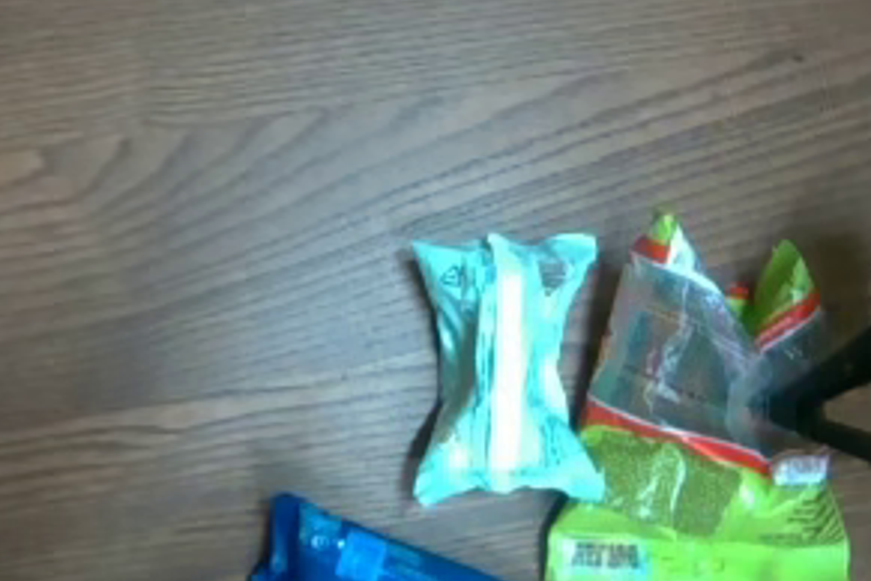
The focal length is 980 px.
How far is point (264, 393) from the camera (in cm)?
44.3
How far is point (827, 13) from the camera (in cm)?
49.6
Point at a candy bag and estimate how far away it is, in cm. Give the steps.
Location: (504, 286)
Edge pixels: (499, 237), (508, 489)
Size in the image = sqrt((508 - 499)^2 + (489 - 237)^2) = 252 px
Physical size ≈ 10.7 cm
Distance = focal length * physical size / size in the image = 980 * 10.7 / 252 = 41.6 cm
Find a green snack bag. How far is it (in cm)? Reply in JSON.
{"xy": [710, 519], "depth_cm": 43.5}
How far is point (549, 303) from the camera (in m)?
0.42
